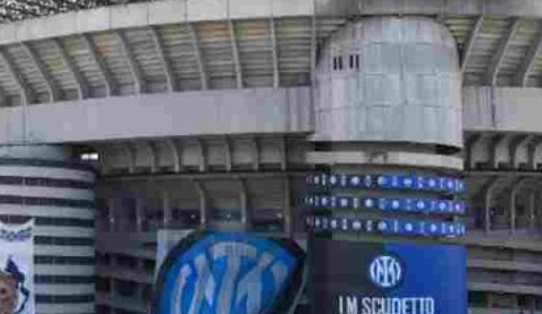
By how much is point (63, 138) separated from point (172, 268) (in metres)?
9.21

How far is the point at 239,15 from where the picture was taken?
4558 cm

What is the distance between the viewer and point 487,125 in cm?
4847

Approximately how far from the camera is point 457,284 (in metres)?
44.9

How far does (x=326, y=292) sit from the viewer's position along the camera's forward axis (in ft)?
145

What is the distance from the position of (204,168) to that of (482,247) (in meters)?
16.4

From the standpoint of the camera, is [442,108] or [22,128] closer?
[442,108]

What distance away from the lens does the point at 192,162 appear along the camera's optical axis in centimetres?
5329

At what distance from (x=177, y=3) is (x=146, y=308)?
1911 cm

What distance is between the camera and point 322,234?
44.9 meters

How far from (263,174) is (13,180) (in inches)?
536

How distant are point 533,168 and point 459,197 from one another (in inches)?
451

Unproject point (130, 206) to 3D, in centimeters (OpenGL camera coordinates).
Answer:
(-862, -307, -5861)

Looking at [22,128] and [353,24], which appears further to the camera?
[22,128]

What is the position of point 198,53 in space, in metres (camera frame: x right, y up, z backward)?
(-3.59, 5.15, -47.60)

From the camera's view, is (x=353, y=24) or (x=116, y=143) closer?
(x=353, y=24)

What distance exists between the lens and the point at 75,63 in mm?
50655

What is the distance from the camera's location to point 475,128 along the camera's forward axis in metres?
48.4

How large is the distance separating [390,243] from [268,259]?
8.61m

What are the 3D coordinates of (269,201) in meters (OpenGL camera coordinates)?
(-0.13, -2.49, -54.39)

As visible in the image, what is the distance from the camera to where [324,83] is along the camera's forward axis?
45.4 m
